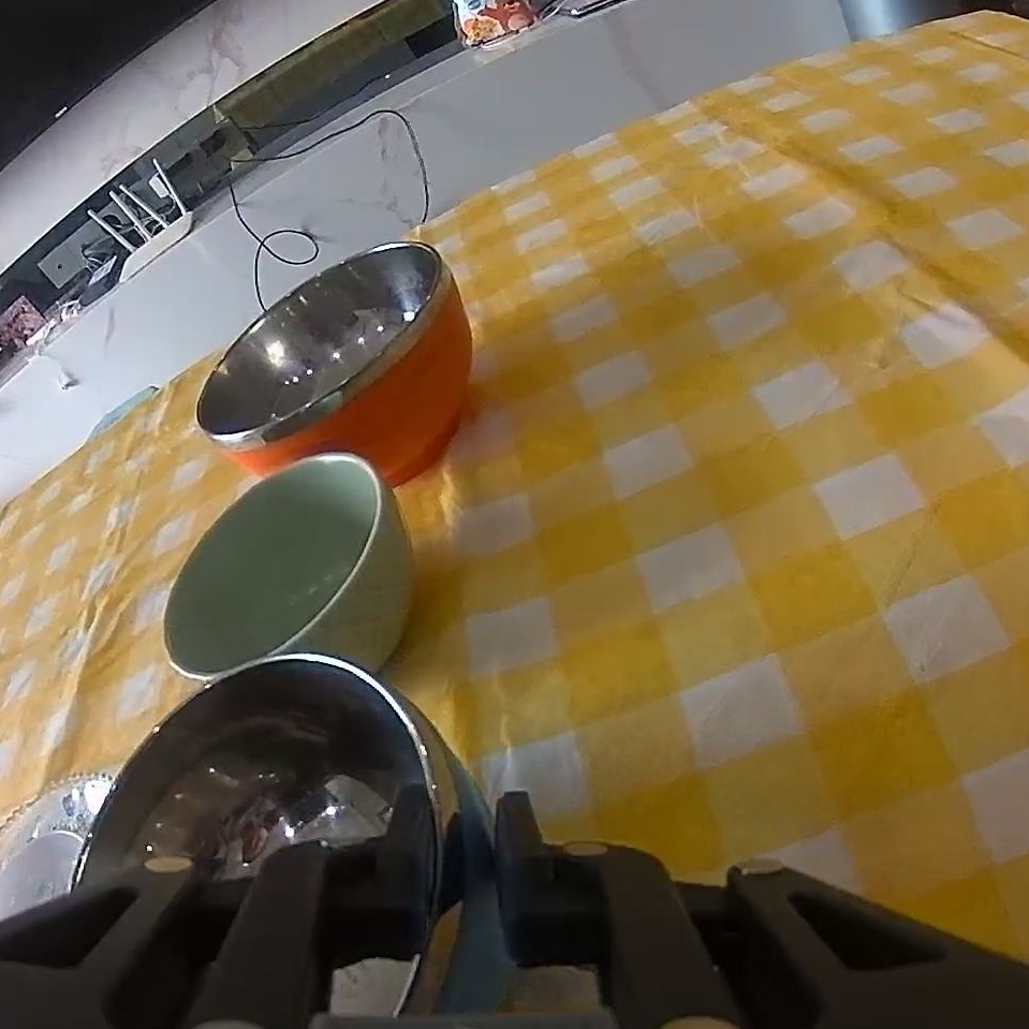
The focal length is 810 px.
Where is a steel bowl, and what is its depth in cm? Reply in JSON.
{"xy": [314, 352], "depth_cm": 35.6}
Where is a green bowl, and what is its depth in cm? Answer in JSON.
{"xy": [308, 560], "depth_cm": 30.4}
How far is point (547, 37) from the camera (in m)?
1.18
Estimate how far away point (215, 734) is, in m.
0.19
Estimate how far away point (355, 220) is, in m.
1.41
